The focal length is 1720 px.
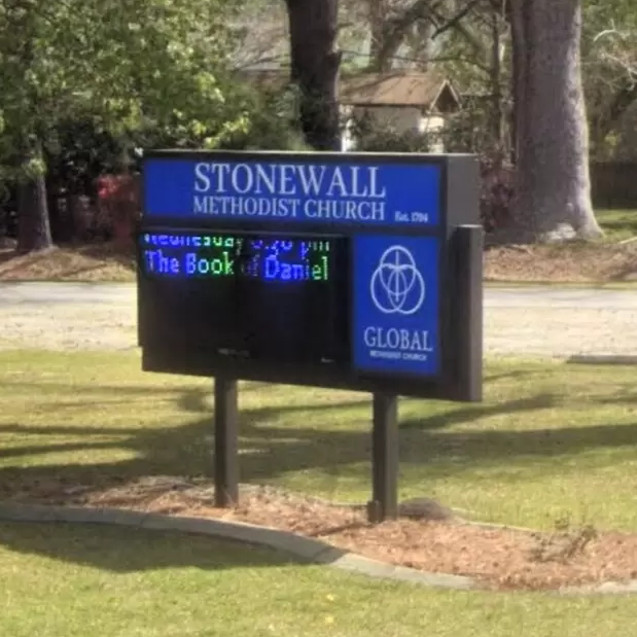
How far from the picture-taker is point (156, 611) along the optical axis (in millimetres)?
8048

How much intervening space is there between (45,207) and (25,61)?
23432 mm

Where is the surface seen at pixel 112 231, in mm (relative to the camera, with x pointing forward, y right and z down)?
(36792, -4413, -1876)

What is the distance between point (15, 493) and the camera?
11.4 m

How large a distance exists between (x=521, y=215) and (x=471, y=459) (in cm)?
2235

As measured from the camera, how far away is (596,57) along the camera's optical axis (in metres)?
50.2

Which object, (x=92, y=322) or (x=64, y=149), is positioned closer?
(x=92, y=322)

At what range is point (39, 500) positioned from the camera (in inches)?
440

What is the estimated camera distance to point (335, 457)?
13210 millimetres

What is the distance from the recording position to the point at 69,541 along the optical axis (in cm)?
986

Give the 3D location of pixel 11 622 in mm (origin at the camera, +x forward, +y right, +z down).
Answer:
(7872, -1408, 1394)

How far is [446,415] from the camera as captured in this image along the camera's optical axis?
50.1ft

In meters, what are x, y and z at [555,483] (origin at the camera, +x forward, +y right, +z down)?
(11.92, 1.64, 1.14)

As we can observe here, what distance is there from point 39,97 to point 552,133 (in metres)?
23.2

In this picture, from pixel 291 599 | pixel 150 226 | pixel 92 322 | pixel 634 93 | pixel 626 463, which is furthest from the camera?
pixel 634 93

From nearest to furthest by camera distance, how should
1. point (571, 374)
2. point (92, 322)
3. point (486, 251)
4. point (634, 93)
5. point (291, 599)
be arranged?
point (291, 599)
point (571, 374)
point (92, 322)
point (486, 251)
point (634, 93)

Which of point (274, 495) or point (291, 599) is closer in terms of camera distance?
point (291, 599)

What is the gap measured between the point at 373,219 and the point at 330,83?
1073 inches

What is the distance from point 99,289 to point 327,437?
16.6m

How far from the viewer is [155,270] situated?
10.5 meters

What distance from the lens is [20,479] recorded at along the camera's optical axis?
1208 cm

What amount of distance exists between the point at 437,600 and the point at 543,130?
89.7 feet

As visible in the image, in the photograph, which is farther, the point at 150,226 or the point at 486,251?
the point at 486,251
